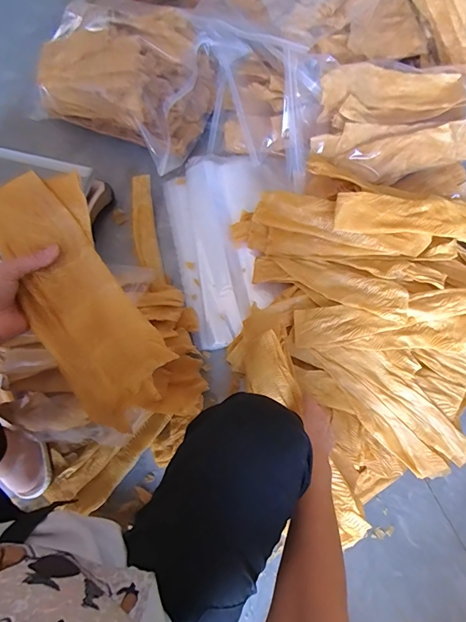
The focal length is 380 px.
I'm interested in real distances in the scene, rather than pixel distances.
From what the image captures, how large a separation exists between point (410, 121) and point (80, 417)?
2.874 ft

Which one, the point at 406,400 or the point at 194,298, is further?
the point at 194,298

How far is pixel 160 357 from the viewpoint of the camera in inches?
17.53

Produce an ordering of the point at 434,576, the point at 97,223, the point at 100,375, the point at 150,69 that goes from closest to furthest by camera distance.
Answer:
the point at 100,375, the point at 434,576, the point at 150,69, the point at 97,223

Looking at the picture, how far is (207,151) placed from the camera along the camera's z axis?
94.2 cm

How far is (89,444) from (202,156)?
680 mm

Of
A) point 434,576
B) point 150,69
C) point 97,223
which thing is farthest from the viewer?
point 97,223

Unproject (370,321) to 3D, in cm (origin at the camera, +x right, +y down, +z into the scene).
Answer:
(25.6, 2.0, 68.7)

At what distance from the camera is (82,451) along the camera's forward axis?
72.8 centimetres

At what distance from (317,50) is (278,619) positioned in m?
0.90

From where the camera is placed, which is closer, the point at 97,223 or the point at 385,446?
the point at 385,446

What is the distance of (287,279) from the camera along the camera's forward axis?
78.4cm

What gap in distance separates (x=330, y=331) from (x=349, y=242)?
18.5cm

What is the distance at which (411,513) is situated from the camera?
656 millimetres

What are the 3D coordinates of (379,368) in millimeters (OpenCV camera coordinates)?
(272, 107, 677)

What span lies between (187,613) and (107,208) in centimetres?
81.5

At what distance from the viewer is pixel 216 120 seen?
3.116ft

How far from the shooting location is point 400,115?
2.612 feet

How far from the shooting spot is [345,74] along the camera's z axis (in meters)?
0.76

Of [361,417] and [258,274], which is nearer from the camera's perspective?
[361,417]

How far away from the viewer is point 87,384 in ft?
1.44

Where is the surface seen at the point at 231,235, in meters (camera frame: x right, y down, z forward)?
(0.000, -0.167, 0.863)

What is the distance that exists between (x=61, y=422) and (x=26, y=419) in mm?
53
